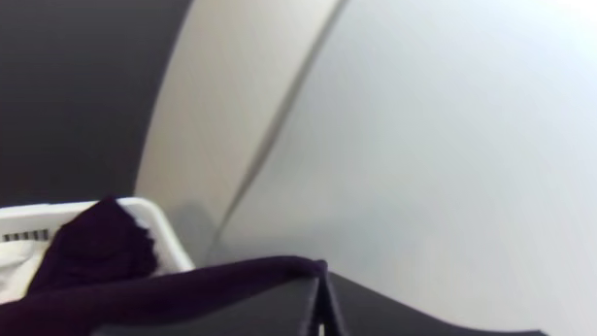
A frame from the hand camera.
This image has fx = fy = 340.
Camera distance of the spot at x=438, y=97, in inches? 18.4
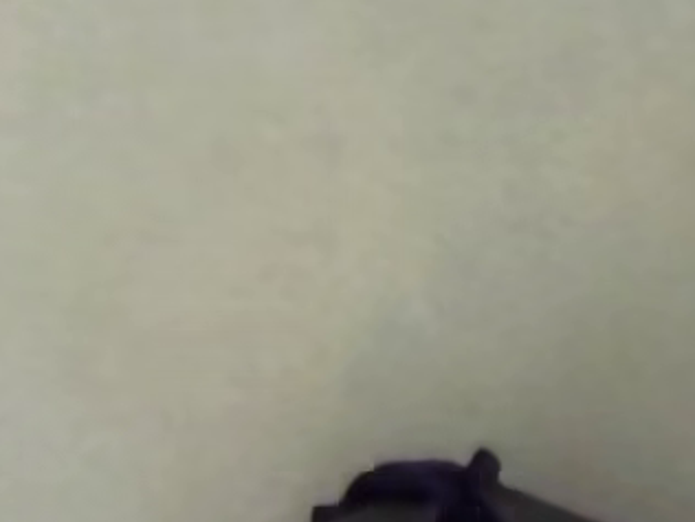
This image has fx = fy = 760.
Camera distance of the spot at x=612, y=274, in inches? 6.7
